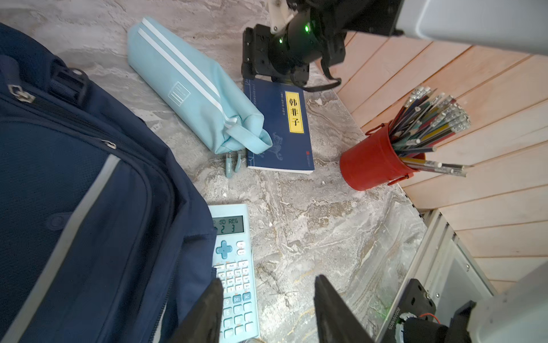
Taking the light-blue pouch as the fixed target, in which direction, right or left, must the blue book travel within the frame?
Left

If the gripper moves to the left, does it get farther from the light-blue calculator? (Y/N)
N

Along the gripper's pointing axis, does a displacement of 7.4 centimetres bring the fingertips beyond the plane level with the light-blue calculator? (Y/N)
N

In this photo, which way must the light-blue calculator travel vertically to reach the blue book: up or down?
Up

depth check: moving the light-blue calculator to the blue book, does it go closer to the camera or farther from it?
Farther

